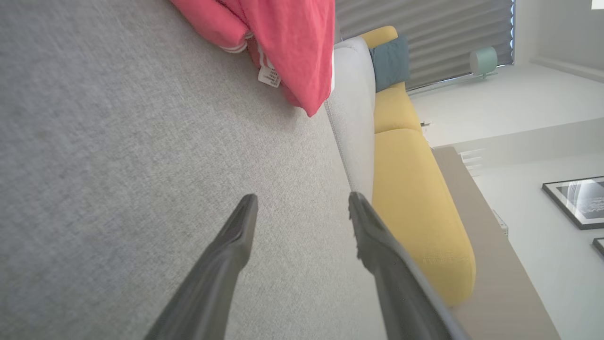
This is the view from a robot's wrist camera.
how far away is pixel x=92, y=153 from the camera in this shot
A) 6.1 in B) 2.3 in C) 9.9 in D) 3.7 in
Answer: D) 3.7 in
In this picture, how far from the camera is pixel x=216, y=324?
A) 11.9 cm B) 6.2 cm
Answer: B) 6.2 cm
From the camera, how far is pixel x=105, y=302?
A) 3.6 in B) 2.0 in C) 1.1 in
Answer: A) 3.6 in
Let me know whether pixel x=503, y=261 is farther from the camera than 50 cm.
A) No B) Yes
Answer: B) Yes
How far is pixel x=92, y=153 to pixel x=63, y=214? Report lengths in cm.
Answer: 2.6 cm
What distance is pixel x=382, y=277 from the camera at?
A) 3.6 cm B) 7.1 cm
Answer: B) 7.1 cm
